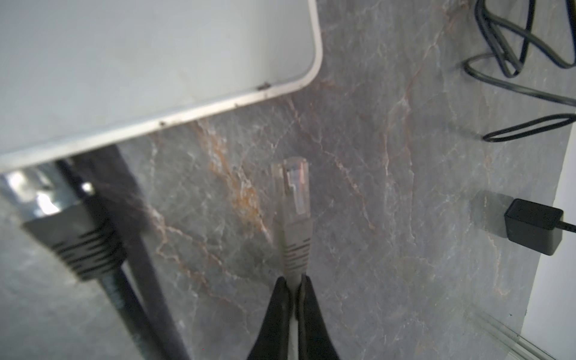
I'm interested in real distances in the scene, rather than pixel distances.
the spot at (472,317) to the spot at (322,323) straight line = 0.311m
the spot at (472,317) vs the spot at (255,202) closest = The spot at (255,202)
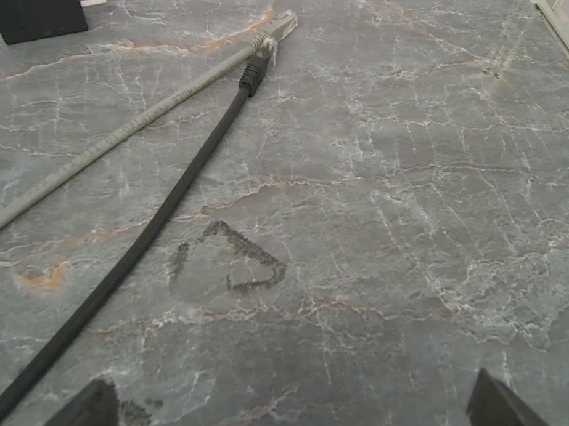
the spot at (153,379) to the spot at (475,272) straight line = 0.143m
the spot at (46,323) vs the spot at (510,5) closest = The spot at (46,323)
